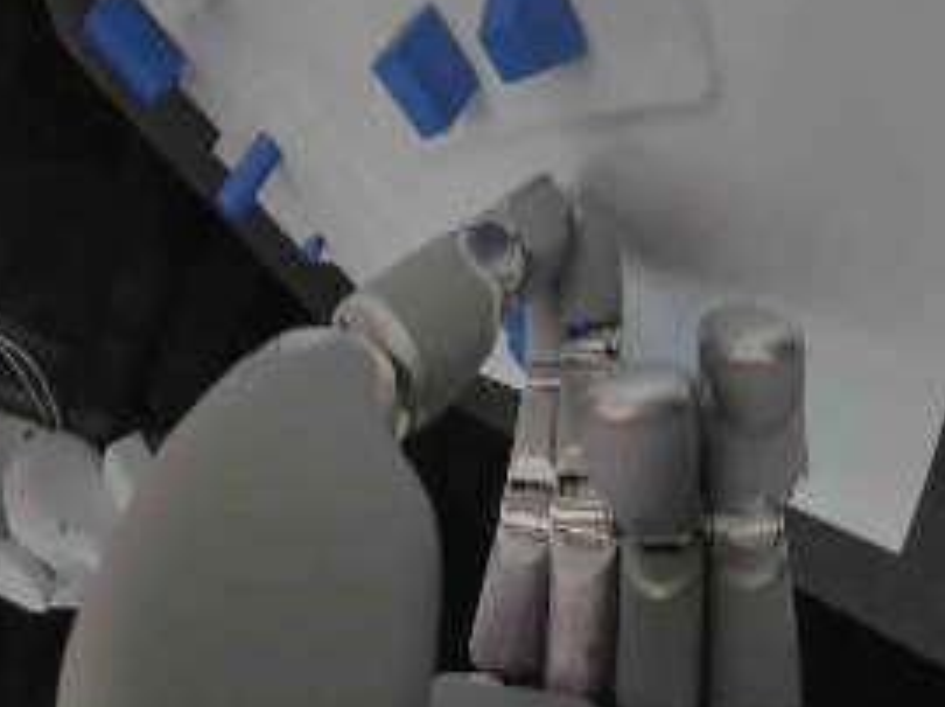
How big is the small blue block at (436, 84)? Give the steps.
Actual size ≈ 2.0 cm
Edge pixels: (400, 34), (457, 114)
Apparent size = √((457 − 400)² + (114 − 34)²) = 98 px
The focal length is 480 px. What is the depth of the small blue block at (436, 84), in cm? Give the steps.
Depth = focal length × actual size ÷ apparent size = 480 × 2.0 ÷ 98 = 9.8 cm
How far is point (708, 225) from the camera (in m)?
0.106
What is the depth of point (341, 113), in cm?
17.6
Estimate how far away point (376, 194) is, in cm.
21.2
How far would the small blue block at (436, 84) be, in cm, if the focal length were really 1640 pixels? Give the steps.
Depth = focal length × actual size ÷ apparent size = 1640 × 2.0 ÷ 98 = 33.5 cm
